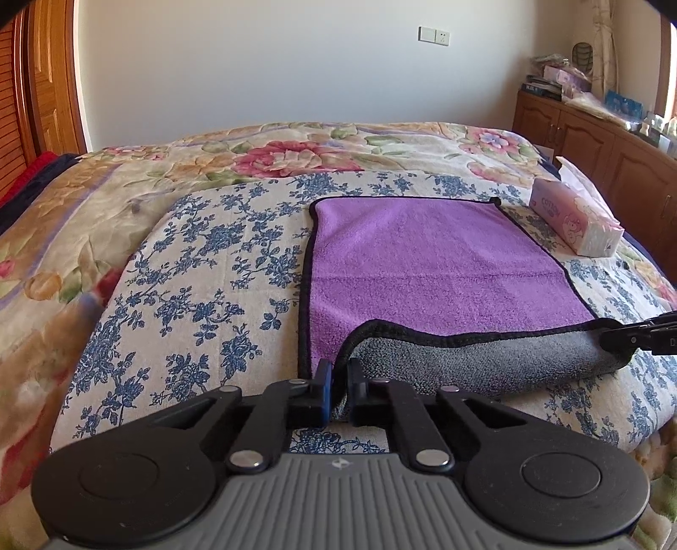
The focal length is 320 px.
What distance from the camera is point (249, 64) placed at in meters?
1.18

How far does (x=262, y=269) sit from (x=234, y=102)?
143.8cm

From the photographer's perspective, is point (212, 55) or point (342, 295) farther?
point (212, 55)

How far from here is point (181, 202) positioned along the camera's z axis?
416mm

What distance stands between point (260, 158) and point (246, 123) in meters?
1.00

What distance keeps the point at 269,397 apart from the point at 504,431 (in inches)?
2.61

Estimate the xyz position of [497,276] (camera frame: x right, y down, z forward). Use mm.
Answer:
(152, -16, 281)

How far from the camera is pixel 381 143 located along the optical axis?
0.72m

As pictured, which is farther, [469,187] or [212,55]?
[212,55]

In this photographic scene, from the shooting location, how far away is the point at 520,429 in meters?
0.07

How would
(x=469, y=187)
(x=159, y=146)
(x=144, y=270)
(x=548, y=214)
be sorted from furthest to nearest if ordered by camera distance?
(x=159, y=146)
(x=469, y=187)
(x=548, y=214)
(x=144, y=270)

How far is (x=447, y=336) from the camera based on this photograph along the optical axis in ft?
0.63

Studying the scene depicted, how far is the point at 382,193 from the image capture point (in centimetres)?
44.1

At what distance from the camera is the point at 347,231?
33.5 centimetres

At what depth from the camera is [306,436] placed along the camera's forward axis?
0.543ft

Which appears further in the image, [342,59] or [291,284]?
[342,59]

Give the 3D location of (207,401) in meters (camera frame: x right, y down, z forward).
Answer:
(-0.040, 0.033, 0.085)

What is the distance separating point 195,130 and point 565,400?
174.6 cm

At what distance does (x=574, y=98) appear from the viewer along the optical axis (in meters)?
0.98

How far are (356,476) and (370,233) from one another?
0.975 ft

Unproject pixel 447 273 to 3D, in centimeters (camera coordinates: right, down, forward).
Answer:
(9.8, -1.8, 28.2)

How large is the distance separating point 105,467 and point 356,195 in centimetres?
41.1

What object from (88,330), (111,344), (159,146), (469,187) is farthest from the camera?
(159,146)
